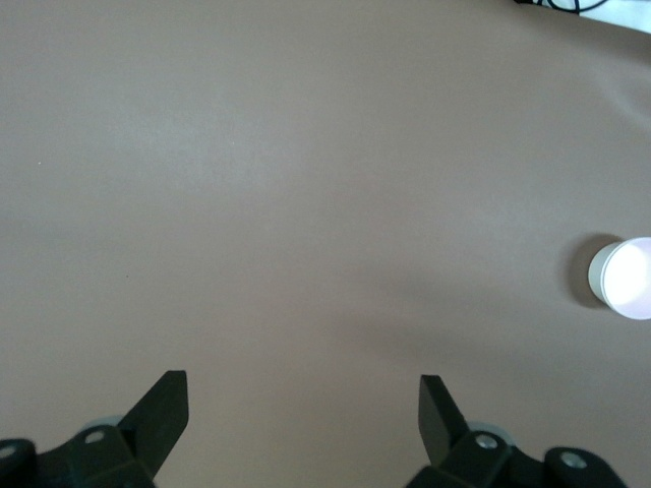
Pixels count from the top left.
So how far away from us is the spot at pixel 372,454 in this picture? 63.5cm
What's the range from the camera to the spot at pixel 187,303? 60.6cm
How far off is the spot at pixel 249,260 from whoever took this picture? 60.2cm
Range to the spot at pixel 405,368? 62.3cm
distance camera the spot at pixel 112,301 60.2cm
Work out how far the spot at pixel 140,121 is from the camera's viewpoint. 57.9cm
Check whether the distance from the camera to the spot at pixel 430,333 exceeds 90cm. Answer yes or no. No
